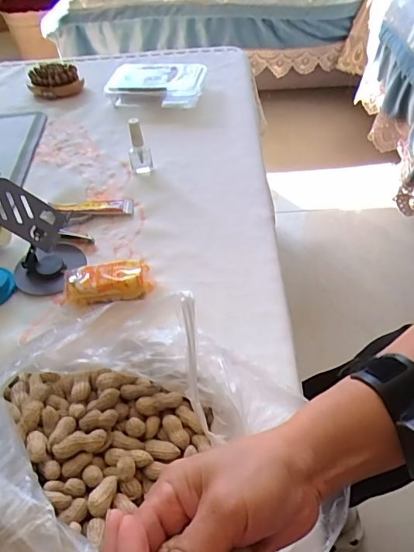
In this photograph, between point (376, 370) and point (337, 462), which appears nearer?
point (337, 462)

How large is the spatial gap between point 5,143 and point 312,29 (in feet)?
3.53

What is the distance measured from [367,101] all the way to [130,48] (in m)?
0.77

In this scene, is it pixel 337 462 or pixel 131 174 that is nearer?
pixel 337 462

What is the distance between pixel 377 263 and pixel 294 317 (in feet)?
0.88

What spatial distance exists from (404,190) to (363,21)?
69.2cm

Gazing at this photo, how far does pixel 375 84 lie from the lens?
46.48 inches

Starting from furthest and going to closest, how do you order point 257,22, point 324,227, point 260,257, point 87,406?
point 257,22
point 324,227
point 260,257
point 87,406

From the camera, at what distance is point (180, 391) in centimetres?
37.0

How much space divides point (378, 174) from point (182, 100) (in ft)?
2.36

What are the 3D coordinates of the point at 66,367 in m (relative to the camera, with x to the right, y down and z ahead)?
(-0.120, 0.078, 0.373)

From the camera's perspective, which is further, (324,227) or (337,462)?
(324,227)

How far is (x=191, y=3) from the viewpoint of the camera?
124.8cm

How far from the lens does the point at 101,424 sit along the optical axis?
35.2cm

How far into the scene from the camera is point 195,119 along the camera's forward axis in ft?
2.44

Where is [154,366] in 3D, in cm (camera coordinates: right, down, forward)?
(-4.4, 7.7, 37.1)

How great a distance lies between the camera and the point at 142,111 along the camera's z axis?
757 mm

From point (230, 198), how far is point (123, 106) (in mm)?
318

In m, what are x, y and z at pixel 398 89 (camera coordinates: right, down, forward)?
(0.440, -0.428, 1.005)

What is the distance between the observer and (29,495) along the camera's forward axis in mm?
276

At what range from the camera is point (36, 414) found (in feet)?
1.18

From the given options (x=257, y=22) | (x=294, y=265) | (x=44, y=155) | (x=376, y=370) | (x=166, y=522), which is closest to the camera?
(x=166, y=522)

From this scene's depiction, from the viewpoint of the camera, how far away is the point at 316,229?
3.734 feet
